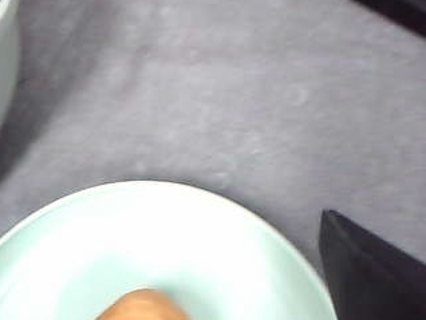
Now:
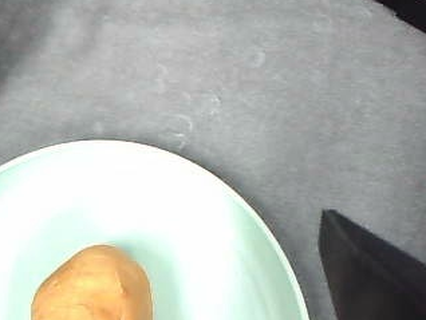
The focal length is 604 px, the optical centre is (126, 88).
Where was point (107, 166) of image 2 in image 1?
[150, 206]
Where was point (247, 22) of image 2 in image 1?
[288, 59]
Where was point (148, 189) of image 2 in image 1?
[191, 229]
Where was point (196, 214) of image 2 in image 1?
[240, 256]
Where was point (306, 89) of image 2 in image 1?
[350, 127]
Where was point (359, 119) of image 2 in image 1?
[406, 159]
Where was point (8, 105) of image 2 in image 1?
[52, 143]
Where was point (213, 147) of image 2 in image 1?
[256, 187]
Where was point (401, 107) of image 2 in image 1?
out of view
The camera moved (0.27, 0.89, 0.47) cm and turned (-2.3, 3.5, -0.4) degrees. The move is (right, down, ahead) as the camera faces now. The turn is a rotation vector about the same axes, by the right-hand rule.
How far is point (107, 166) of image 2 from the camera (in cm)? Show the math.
Match in image 1: (150, 206)
Lens distortion: small
Corrected for the turn = (150, 206) rotated by (2.3, -3.5, 0.4) degrees = (112, 181)
Parallax in y = 181 - 166 = 15 px
Pixels from centre = 181 - 88 = 93 px
Depth = (focal length · move down - pixels from centre · move ahead) / parallax = (604 · 0.89 - 93 · 0.47) / 15 = (537.56 - 43.71) / 15 = 493.85 / 15 = 32.9 cm
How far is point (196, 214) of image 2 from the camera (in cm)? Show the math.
Match in image 1: (240, 256)
Lens distortion: small
Corrected for the turn = (240, 256) rotated by (2.3, -3.5, 0.4) degrees = (200, 229)
Parallax in y = 229 - 214 = 15 px
Pixels from centre = 229 - 88 = 141 px
Depth = (focal length · move down - pixels from centre · move ahead) / parallax = (604 · 0.89 - 141 · 0.47) / 15 = (537.56 - 66.27) / 15 = 471.29 / 15 = 31.4 cm
